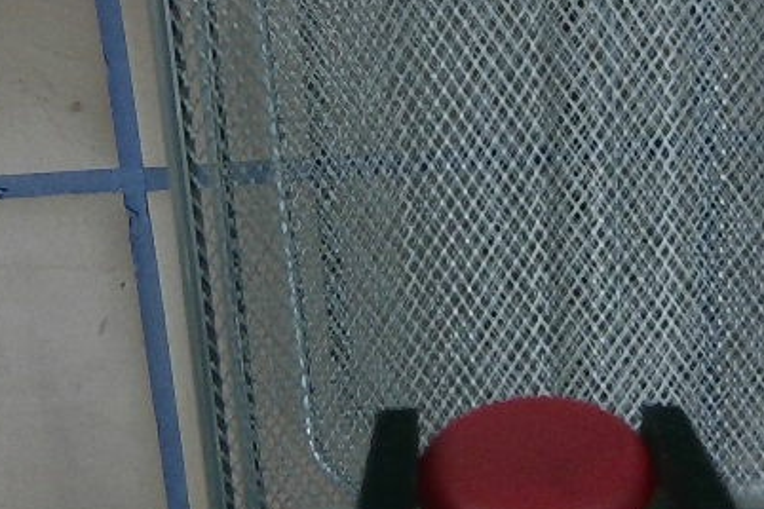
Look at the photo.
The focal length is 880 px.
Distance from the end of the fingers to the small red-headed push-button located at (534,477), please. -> 28 millimetres.
